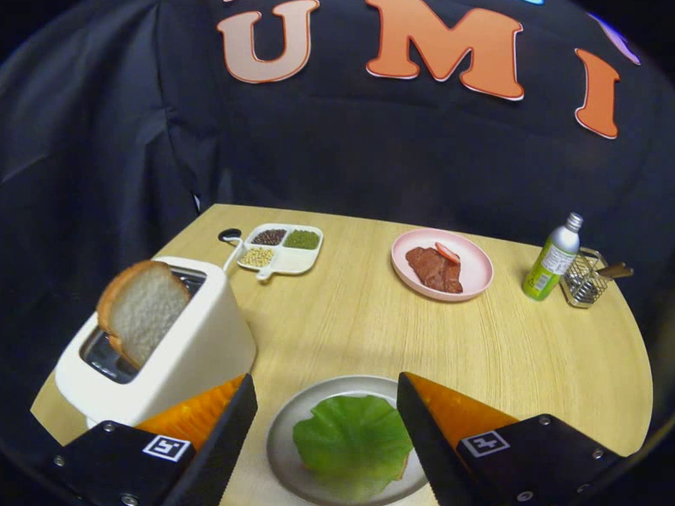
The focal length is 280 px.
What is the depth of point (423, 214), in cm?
70.9
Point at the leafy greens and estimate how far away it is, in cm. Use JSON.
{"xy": [353, 442], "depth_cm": 23.0}
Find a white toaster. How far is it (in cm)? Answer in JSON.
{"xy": [182, 358], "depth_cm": 18.3}
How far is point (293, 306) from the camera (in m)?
0.43
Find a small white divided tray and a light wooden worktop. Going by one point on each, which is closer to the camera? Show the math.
Small white divided tray: pixel (282, 262), depth ~ 50.2 cm
Light wooden worktop: pixel (525, 366), depth ~ 31.7 cm
Comparison: 31.7 < 50.2
Closer to the camera: light wooden worktop
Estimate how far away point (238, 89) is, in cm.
62.6
